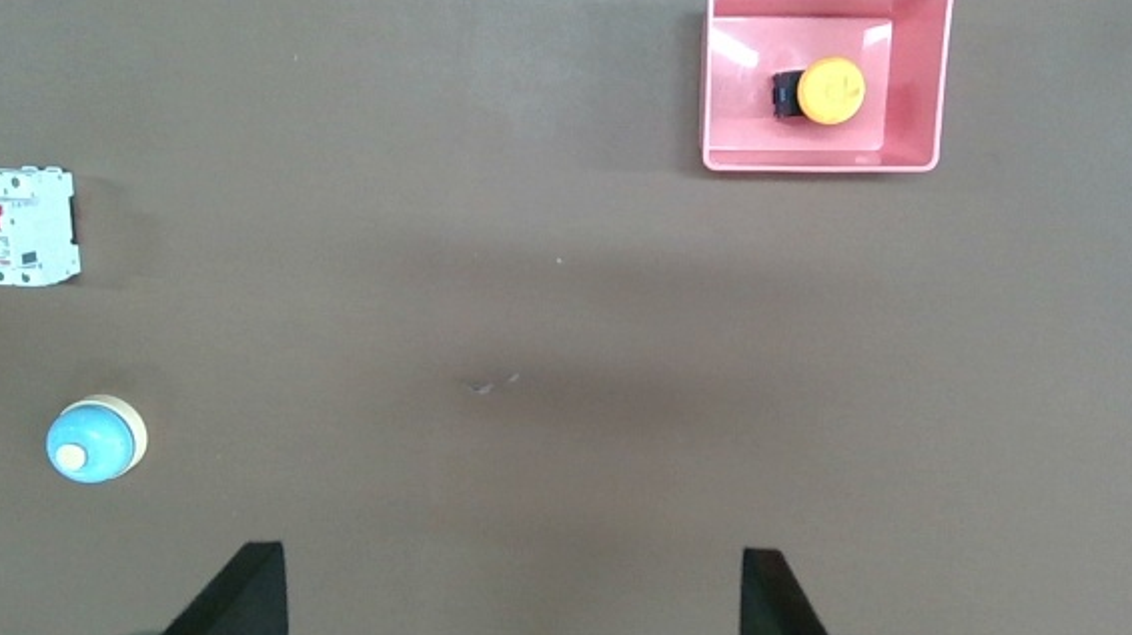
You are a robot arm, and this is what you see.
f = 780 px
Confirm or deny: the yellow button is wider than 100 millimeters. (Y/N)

N

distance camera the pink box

523 millimeters

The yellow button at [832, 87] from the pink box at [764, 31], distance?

89 millimeters

